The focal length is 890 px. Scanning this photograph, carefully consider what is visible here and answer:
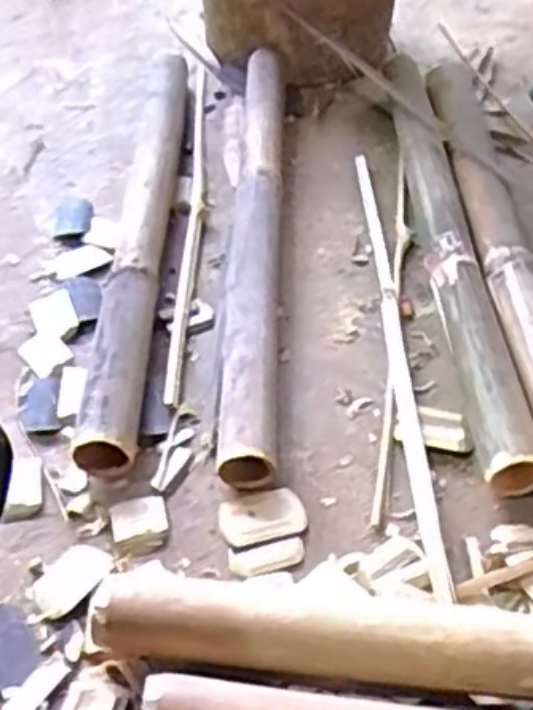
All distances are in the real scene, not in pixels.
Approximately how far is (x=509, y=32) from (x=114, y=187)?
2.143 feet

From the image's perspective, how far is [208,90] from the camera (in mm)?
1157

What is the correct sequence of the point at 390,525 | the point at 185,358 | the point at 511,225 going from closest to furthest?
the point at 390,525
the point at 185,358
the point at 511,225

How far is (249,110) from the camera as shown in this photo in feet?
3.50

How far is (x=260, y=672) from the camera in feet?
1.93

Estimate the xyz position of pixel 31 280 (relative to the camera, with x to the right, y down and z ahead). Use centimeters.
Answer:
(-24.2, -7.7, 92.1)

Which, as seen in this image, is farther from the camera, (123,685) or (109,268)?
(109,268)

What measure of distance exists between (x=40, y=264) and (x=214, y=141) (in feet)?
0.98

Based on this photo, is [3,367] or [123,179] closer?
[3,367]

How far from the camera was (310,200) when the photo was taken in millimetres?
1014

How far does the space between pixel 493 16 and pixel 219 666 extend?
1.11 m

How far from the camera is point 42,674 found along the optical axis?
61.8 cm

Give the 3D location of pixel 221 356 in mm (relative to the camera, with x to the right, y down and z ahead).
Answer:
(-42, 2, 834)

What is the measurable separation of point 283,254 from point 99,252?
0.19 meters

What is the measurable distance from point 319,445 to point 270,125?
407mm

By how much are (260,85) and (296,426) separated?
0.50m

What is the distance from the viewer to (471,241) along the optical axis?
90.0cm

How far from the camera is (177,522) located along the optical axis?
719 mm

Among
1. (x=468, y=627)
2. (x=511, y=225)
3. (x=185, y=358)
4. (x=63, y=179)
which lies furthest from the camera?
(x=63, y=179)

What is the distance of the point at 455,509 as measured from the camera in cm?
72.7

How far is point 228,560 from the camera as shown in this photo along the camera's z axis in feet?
2.28

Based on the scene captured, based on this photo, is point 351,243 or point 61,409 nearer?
point 61,409

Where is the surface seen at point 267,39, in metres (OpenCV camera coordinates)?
(0.001, -0.393, 1.129)
